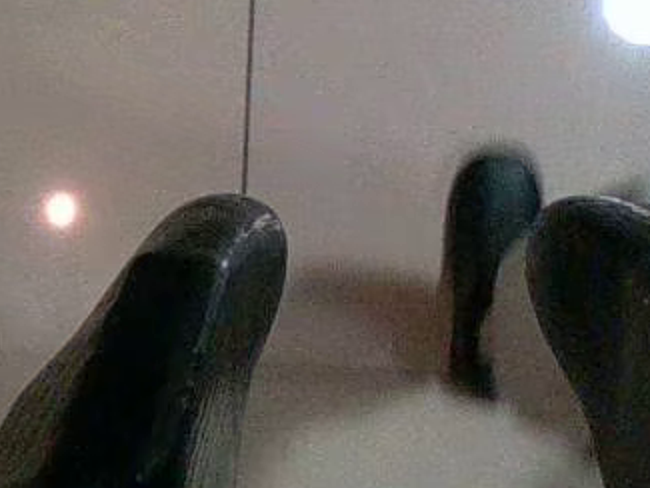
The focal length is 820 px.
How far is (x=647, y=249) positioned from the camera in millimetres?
83

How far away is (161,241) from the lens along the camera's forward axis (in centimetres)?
8.8

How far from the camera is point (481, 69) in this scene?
1.882 feet

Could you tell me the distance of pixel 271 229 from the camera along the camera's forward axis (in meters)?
0.102

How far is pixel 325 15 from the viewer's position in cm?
58.0

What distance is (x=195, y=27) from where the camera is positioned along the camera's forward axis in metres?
0.592

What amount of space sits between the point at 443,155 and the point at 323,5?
0.458 feet

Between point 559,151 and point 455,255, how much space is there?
0.346ft

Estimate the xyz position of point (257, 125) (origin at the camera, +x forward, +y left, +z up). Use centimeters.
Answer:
(60.8, 5.1, 9.0)

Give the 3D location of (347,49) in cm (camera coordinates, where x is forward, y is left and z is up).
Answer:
(58.3, -1.6, 14.2)

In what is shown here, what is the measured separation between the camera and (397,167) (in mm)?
598

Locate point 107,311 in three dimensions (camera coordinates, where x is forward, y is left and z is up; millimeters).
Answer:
(77, 20, -6)

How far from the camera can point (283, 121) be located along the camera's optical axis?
23.88 inches

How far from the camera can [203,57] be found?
1.958 feet
